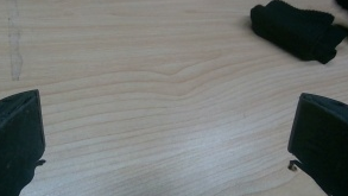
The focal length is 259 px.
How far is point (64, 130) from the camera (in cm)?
16.3
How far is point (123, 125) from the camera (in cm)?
17.3
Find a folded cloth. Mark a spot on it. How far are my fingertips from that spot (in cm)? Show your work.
Where the fingertips would meet: pixel (164, 110), depth ≈ 11.4 cm
Folded cloth: pixel (297, 26), depth ≈ 26.3 cm
Ahead = object depth − fingertip depth = 26.3 − 11.4 = 14.9 cm
Right of the fingertips ≈ 14.9 cm
Down from the fingertips ≈ -7.5 cm
Total distance = √(ahead² + right² + down²) = √(14.9² + 14.9² + (-7.5)²) = 22.4 cm
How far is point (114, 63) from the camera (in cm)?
22.0
